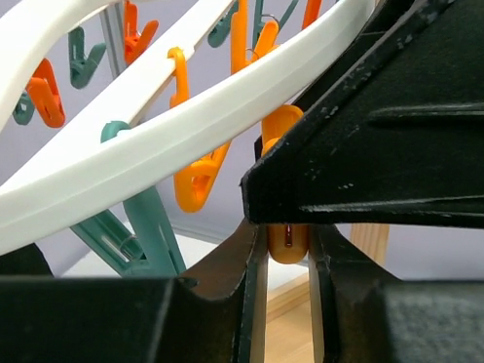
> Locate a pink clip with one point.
I can't find the pink clip in this picture.
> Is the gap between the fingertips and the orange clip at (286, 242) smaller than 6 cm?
Yes.
